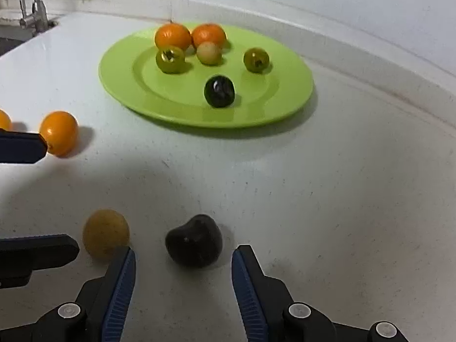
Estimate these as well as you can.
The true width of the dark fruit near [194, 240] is 3 centimeters.
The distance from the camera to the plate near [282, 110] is 24 centimeters.
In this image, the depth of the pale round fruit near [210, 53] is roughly 30 centimeters.
